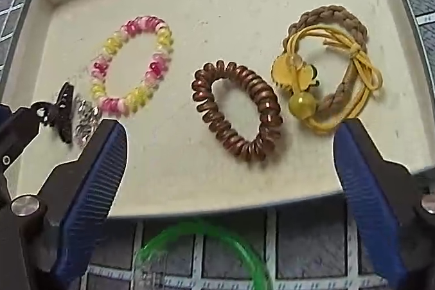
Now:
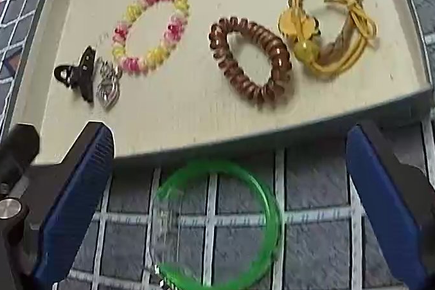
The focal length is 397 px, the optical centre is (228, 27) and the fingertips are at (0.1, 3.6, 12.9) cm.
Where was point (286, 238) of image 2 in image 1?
out of view
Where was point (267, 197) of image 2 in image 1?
[256, 264]
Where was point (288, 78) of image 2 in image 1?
[279, 134]
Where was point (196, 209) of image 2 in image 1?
[181, 271]
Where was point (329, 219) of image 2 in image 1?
out of view
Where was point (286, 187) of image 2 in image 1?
[277, 254]
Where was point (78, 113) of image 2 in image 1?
[56, 155]
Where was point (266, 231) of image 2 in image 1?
out of view
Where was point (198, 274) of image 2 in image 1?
out of view
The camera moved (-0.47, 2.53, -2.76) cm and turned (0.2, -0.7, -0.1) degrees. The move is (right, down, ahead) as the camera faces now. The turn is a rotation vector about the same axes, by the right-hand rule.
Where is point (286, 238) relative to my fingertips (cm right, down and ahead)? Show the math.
In image 1: out of view, so can't triangulate
Depth ≈ 17.7 cm
Right of the camera ≈ 2.9 cm
Down from the camera ≈ 10.6 cm
From the fingertips = (right, down, depth) - fingertips = (2.9, 10.6, 17.7) - (0.1, 3.6, 12.9) = (2.8, 7.0, 4.8) cm
Between the fingers? no
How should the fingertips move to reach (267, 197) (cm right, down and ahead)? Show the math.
In image 1: (256, 264)
Lens distortion: too large to triangulate
Depth ≈ 18.2 cm
Right of the camera ≈ 1.9 cm
Down from the camera ≈ 8.3 cm
From the fingertips = (right, down, depth) - fingertips = (1.9, 8.3, 18.2) - (0.1, 3.6, 12.9) = (1.8, 4.7, 5.3) cm
Between the fingers? no
